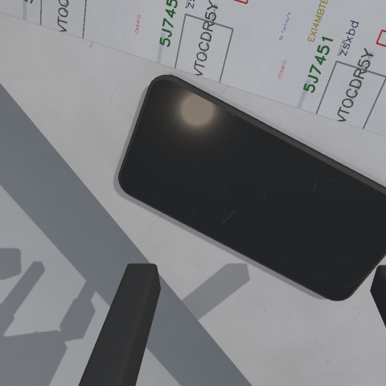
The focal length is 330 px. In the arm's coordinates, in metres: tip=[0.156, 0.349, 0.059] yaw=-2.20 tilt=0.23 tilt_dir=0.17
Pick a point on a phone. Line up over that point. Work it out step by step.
Phone: at (259, 190)
Going straight down, the gripper lands at: (276, 208)
Error right in the image ≈ -0.010 m
Error up in the image ≈ 0.010 m
Image right, in the arm's axes = (cos(yaw), sin(yaw)) = (cos(-2.20), sin(-2.20)) = (-0.589, -0.808)
Image up, in the arm's axes = (-sin(yaw), cos(yaw)) = (0.808, -0.589)
Move = error right × image right + error up × image up = -0.010 × (-0.589, -0.808) + 0.010 × (0.808, -0.589) = (0.014, 0.002) m
Goal = tip + move = (0.156, 0.349) + (0.014, 0.002) = (0.170, 0.351) m
Distance to move = √(0.014² + 0.002²) = 0.014 m
Lined up already (within 0.02 m)? 0.014 < 0.02, so yes
